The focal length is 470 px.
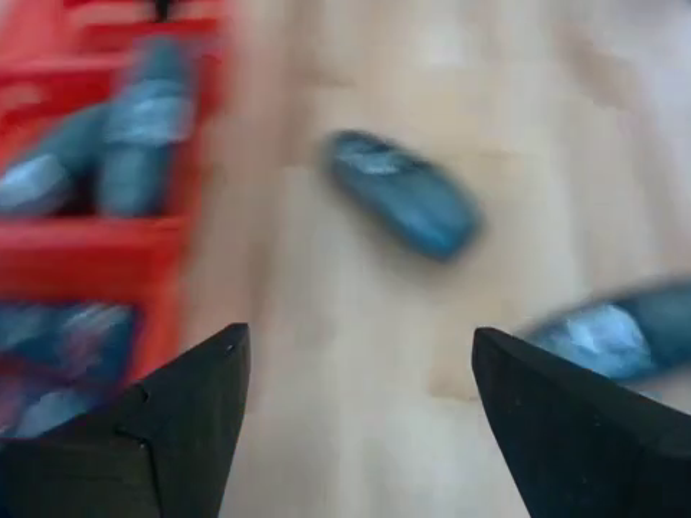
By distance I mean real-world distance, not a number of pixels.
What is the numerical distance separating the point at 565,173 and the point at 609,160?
32 millimetres

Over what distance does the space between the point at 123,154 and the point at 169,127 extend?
0.092 feet

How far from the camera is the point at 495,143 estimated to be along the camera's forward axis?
12.40 inches

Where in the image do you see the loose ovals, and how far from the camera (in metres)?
[403,193], 0.249 metres

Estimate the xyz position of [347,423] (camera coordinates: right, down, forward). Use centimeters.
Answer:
(0.1, 8.3, 23.5)

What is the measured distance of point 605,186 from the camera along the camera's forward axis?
0.301 m

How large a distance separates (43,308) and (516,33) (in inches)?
14.60

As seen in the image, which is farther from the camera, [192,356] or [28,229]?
[28,229]

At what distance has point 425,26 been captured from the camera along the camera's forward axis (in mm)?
364

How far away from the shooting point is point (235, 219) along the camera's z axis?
286 mm

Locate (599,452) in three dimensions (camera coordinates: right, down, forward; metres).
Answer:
(0.036, 0.028, 0.068)

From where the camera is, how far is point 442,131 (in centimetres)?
31.8

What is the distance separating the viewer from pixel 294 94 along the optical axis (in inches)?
13.10

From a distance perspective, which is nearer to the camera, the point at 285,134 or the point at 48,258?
the point at 48,258

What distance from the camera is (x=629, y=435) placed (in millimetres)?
63

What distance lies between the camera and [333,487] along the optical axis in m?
0.222

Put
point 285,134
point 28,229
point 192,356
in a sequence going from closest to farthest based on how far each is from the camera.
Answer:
1. point 192,356
2. point 28,229
3. point 285,134

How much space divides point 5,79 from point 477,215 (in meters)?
0.286
